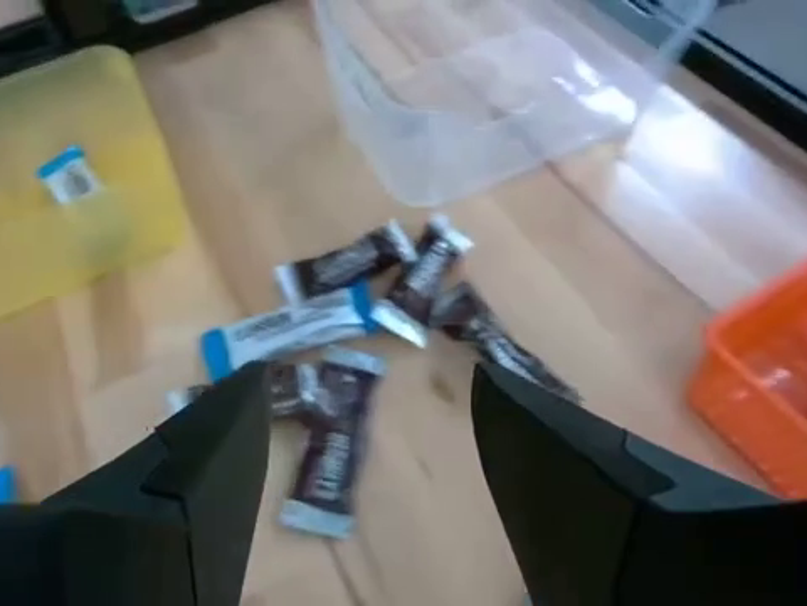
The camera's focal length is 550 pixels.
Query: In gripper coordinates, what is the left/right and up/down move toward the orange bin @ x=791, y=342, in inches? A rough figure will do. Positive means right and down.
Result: [9, 2]
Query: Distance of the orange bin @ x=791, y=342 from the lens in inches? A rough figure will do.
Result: 10
